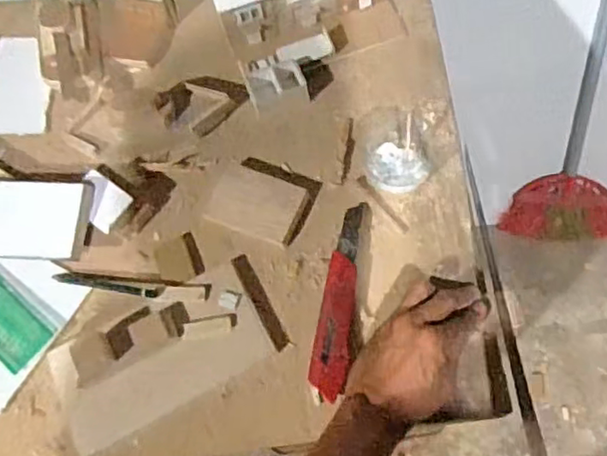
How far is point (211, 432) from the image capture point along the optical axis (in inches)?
21.62

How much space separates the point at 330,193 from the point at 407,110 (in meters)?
0.13

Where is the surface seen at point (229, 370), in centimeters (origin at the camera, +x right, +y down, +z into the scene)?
(-6.3, 12.4, 55.5)

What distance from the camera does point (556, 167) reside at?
4.097 feet

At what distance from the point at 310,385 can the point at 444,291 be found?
0.468ft

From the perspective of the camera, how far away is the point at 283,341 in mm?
562

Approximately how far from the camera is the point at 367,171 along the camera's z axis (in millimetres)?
613

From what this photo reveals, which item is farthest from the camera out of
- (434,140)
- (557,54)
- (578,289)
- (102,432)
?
(578,289)

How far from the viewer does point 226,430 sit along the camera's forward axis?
1.800 feet

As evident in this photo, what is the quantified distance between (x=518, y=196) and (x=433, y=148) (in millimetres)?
758

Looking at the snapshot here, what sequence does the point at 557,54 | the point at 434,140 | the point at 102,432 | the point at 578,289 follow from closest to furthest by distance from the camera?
the point at 102,432
the point at 434,140
the point at 557,54
the point at 578,289

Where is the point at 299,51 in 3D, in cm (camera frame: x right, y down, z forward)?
(-0.4, -19.3, 66.3)

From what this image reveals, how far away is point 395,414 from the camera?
0.50 metres

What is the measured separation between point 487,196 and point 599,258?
0.955ft

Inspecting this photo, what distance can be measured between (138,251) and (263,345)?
0.501 ft

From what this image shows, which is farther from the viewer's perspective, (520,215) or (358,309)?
(520,215)

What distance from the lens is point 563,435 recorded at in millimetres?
1214

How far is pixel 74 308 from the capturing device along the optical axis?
0.59 meters

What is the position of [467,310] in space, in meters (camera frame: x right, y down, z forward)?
(0.150, 0.075, 0.545)

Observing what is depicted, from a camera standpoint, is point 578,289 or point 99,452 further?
point 578,289

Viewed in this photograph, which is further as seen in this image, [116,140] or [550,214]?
[550,214]

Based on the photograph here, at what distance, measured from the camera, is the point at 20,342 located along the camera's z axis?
56.9 cm

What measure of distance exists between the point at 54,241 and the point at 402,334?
0.32 m
